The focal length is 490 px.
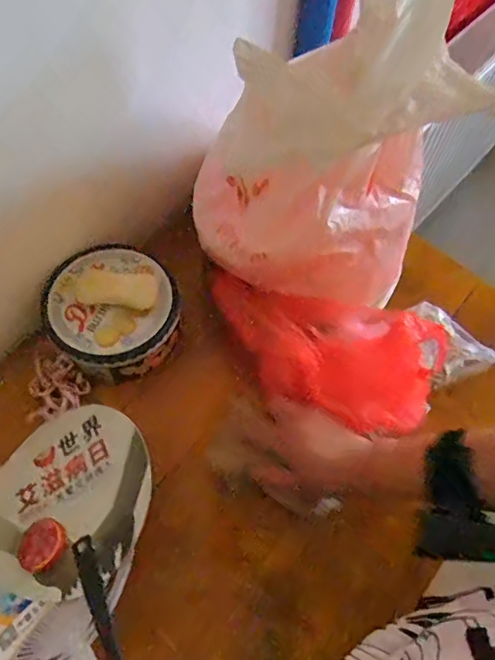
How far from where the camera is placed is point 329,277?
1.668ft

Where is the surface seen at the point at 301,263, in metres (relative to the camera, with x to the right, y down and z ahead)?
(0.055, -0.068, 0.497)

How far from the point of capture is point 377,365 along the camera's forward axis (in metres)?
0.49

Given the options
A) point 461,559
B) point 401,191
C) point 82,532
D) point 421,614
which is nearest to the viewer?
point 421,614

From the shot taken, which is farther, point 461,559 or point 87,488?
point 87,488

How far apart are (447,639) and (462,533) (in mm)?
122

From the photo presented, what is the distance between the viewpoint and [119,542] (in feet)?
1.42

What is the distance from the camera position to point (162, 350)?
1.771 feet

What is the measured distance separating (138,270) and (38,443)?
0.699 ft

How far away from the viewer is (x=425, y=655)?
0.28 metres

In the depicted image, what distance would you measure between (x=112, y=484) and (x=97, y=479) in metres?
0.02

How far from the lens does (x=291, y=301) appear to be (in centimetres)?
52.6

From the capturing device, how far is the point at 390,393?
0.48 metres

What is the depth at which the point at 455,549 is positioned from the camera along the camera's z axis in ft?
1.27

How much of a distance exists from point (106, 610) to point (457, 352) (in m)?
0.44

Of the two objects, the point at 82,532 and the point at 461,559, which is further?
the point at 82,532

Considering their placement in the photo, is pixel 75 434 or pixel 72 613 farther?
pixel 75 434

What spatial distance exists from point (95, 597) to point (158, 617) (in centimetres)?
5.9

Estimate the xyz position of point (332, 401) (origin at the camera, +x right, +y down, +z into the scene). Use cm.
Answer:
(8.6, 7.3, 49.4)

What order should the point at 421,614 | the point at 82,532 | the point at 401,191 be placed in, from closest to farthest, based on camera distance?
the point at 421,614
the point at 82,532
the point at 401,191

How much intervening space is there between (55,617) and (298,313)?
0.36 meters

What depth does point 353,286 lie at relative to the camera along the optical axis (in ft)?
1.71

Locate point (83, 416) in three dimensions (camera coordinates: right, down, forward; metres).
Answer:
(-0.172, 0.090, 0.508)
